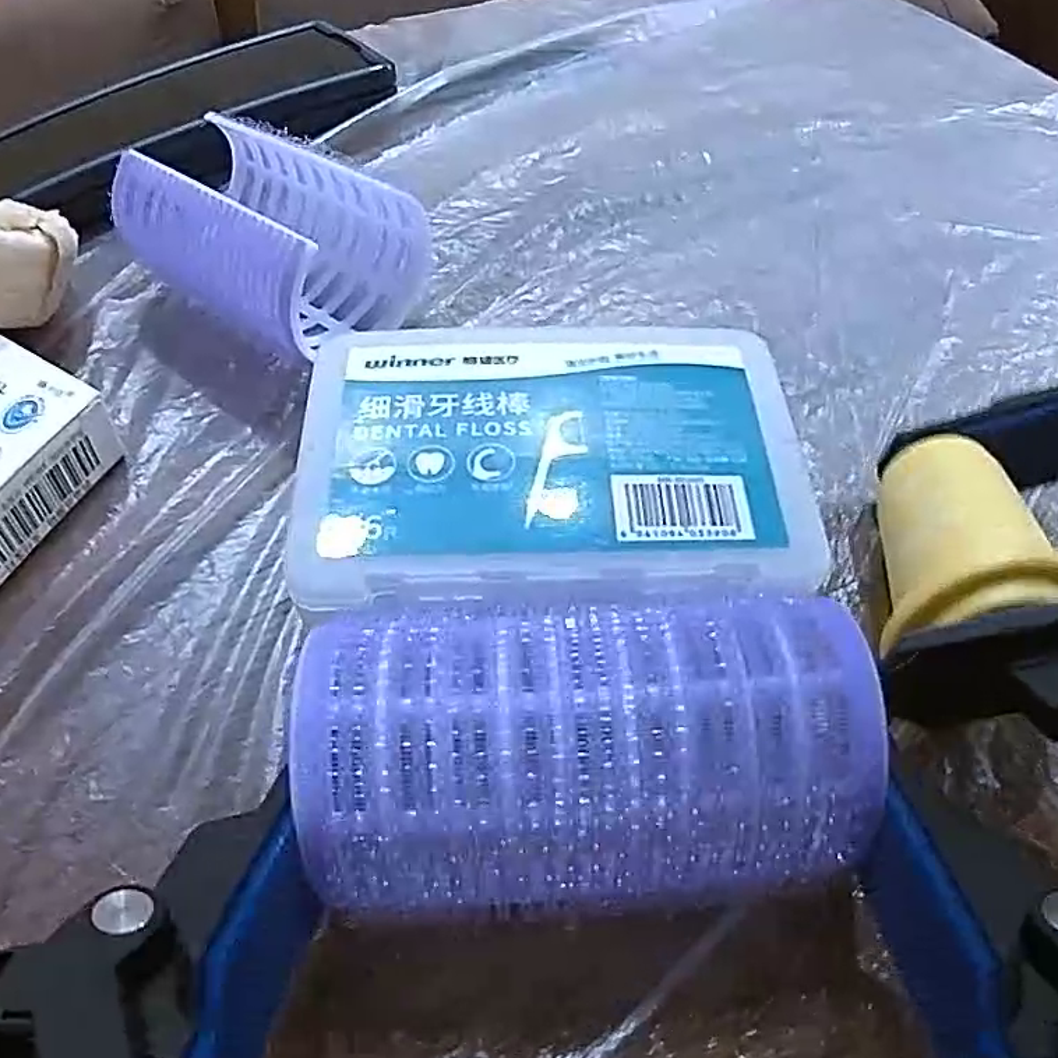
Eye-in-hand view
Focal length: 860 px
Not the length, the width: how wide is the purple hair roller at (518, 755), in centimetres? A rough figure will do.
About 4 cm across.
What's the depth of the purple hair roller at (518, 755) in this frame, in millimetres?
Depth: 101 mm.
